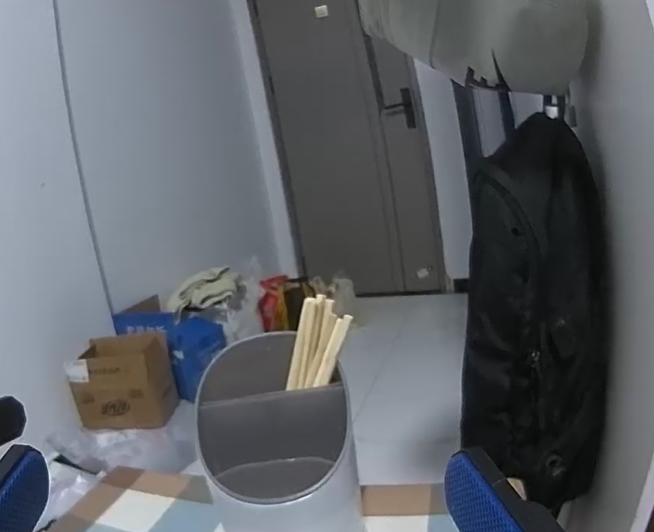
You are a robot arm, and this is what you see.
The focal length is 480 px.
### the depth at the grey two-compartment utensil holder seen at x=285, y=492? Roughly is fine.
0.3 m

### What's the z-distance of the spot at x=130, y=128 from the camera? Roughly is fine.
1.6 m

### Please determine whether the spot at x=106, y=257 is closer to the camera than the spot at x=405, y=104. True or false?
true

